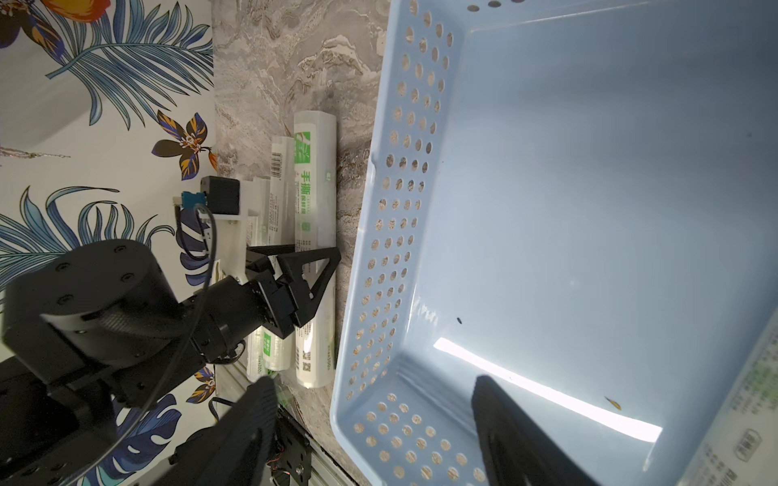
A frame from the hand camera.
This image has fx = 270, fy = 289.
how far the light-blue basket at [565, 254] from gripper fingers
(Unit: cm) Just the number.
16.0
